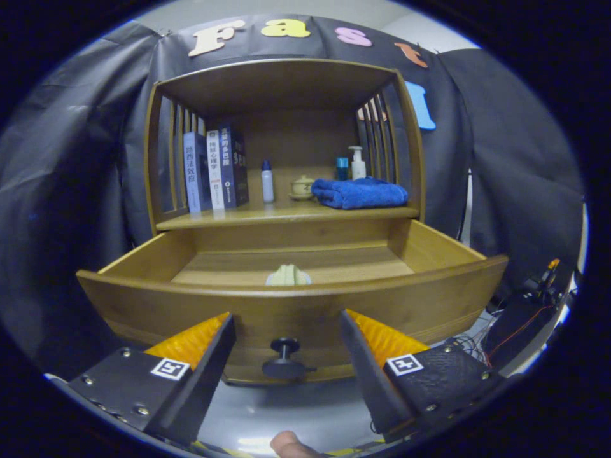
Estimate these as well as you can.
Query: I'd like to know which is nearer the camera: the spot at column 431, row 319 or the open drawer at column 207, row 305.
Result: The open drawer at column 207, row 305.
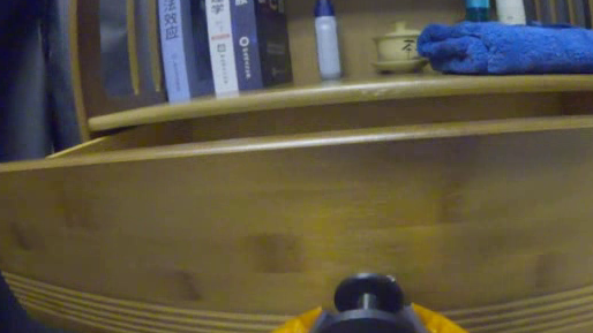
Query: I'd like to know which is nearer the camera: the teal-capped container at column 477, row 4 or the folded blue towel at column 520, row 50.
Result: The folded blue towel.
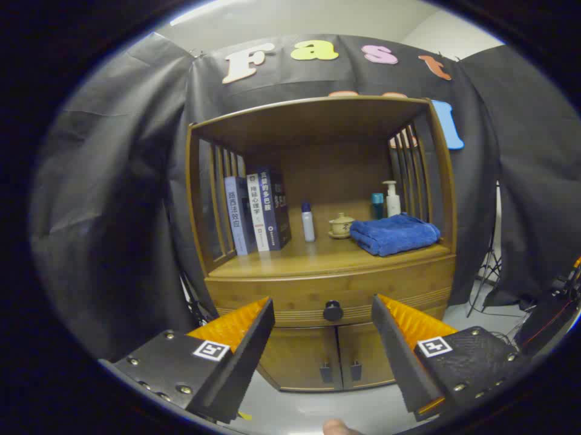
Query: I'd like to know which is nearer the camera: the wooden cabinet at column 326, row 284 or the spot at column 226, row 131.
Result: The wooden cabinet at column 326, row 284.
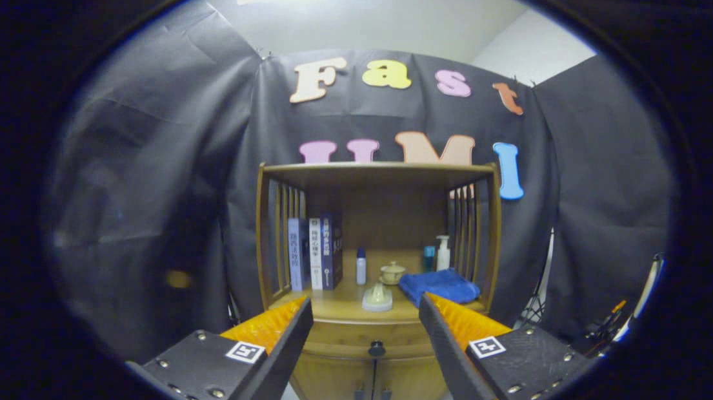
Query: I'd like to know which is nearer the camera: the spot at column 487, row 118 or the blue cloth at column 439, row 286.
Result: The blue cloth at column 439, row 286.
